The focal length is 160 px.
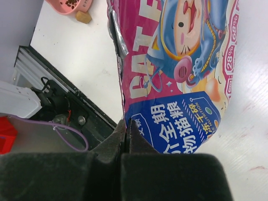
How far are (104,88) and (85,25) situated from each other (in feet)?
0.634

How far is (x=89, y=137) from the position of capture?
21.21 inches

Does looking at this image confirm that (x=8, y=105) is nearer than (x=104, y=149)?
No

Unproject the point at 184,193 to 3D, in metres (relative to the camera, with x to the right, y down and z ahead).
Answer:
(0.009, 0.016, 0.029)

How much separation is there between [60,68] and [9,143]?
0.430m

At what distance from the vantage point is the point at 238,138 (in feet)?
1.173

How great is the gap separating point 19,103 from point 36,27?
34.0 centimetres

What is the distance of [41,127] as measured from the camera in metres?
0.637

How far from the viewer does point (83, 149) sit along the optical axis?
1.826 feet

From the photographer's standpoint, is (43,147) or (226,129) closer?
(226,129)

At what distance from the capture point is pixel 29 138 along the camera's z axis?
2.229 feet

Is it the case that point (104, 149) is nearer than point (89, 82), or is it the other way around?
point (104, 149)

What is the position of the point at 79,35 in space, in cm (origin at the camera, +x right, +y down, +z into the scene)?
(-16.7, -19.9, 49.3)

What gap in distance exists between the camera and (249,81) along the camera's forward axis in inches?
13.10

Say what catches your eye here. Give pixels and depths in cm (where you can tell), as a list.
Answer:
- bag (180, 62)
- tan chunk (84, 17): 44.1 cm
- salmon-pink bowl (63, 6): 47.0 cm

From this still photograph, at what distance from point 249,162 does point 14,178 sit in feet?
1.447

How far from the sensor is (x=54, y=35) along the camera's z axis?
536mm

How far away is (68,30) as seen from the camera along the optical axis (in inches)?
20.05
